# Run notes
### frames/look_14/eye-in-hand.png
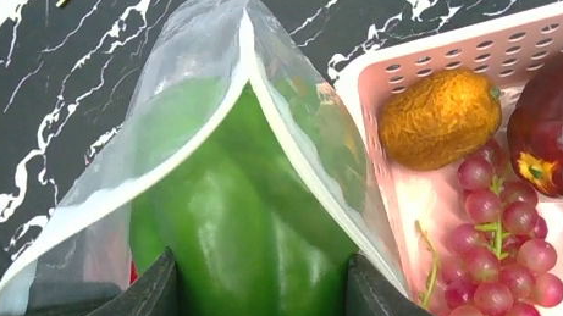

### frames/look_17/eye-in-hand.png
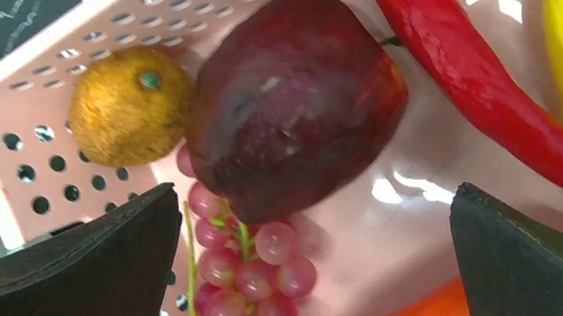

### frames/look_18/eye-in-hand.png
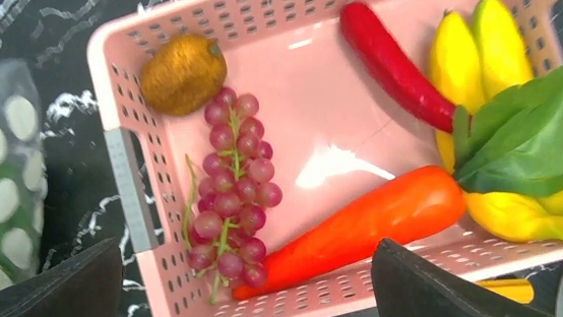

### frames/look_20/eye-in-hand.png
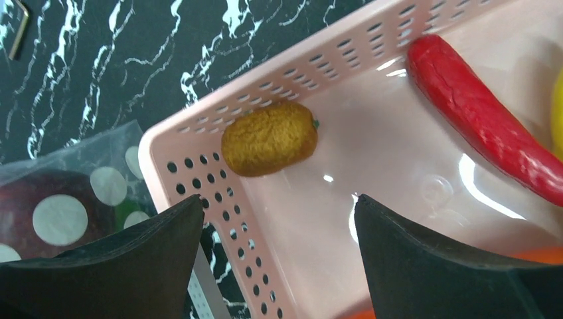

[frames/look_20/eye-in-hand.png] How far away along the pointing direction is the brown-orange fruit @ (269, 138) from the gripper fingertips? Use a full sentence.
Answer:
Counting only the direction the gripper points, the brown-orange fruit @ (269, 138) is ahead of the jaw tips by 41 mm.
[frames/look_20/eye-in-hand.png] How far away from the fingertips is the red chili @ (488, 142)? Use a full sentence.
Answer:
The distance separating the red chili @ (488, 142) from the fingertips is 112 mm.
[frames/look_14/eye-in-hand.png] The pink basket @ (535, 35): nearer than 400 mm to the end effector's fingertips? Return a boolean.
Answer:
True
